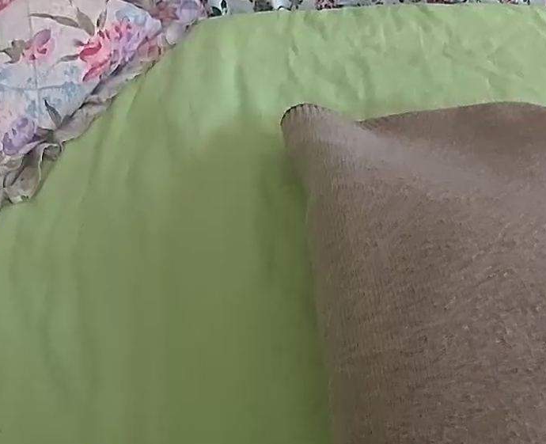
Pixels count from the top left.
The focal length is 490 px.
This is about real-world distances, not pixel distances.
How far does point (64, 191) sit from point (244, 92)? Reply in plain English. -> The estimated distance from point (64, 191) to point (244, 92) is 17.5 cm.
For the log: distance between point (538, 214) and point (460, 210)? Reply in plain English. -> Measured in 3D, the distance from point (538, 214) to point (460, 210) is 3.8 cm.
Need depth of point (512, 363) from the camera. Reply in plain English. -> The distance from the camera to point (512, 363) comes out to 15.5 cm.
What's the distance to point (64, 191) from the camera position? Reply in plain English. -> The distance between the lens and point (64, 191) is 39.3 cm.
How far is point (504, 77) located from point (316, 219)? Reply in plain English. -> A string stretched from point (504, 77) to point (316, 219) would measure 25.9 cm.
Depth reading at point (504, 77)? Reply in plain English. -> Seen from the camera, point (504, 77) lies at a depth of 38.6 cm.
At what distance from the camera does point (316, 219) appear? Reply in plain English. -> The photo places point (316, 219) at a depth of 25.1 cm.
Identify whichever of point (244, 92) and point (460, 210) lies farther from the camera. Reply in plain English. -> Comparing how far point (244, 92) and point (460, 210) are from the camera, the farther is point (244, 92).
